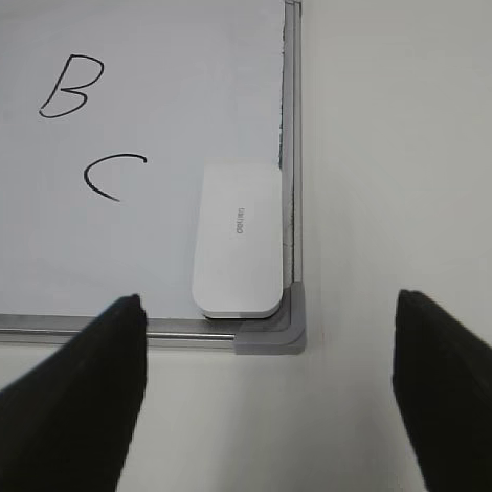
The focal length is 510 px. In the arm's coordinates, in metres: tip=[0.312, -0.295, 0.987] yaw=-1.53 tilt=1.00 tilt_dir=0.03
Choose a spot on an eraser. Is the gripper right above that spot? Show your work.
Eraser: at (238, 242)
Going straight down, the gripper lands at: (256, 468)
Error right in the image: about -0.014 m
Error up in the image: about 0.144 m
Image right, in the arm's axes = (cos(yaw), sin(yaw)) = (cos(-1.53), sin(-1.53)) = (0.041, -0.999)
Image up, in the arm's axes = (-sin(yaw), cos(yaw)) = (0.999, 0.041)
Move = error right * image right + error up * image up = -0.014 * (0.041, -0.999) + 0.144 * (0.999, 0.041) = (0.143, 0.020) m
Target = tip + move = (0.312, -0.295) + (0.143, 0.020) = (0.455, -0.275) m
Distance to move = sqrt(0.143^2 + 0.020^2) = 0.144 m
Lined up (within 0.02 m)? 0.144 >= 0.02, so no
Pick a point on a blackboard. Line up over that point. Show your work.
Blackboard: at (291, 147)
Going straight down, the gripper lands at: (256, 468)
Error right in the image: about 0.031 m
Error up in the image: about 0.259 m
Image right, in the arm's axes = (cos(yaw), sin(yaw)) = (cos(-1.53), sin(-1.53)) = (0.041, -0.999)
Image up, in the arm's axes = (-sin(yaw), cos(yaw)) = (0.999, 0.041)
Move = error right * image right + error up * image up = 0.031 * (0.041, -0.999) + 0.259 * (0.999, 0.041) = (0.260, -0.020) m
Target = tip + move = (0.312, -0.295) + (0.260, -0.020) = (0.572, -0.315) m
Distance to move = sqrt(0.260^2 + (-0.020)^2) = 0.261 m
Lined up before the move (within 0.02 m)? 0.261 >= 0.02, so no
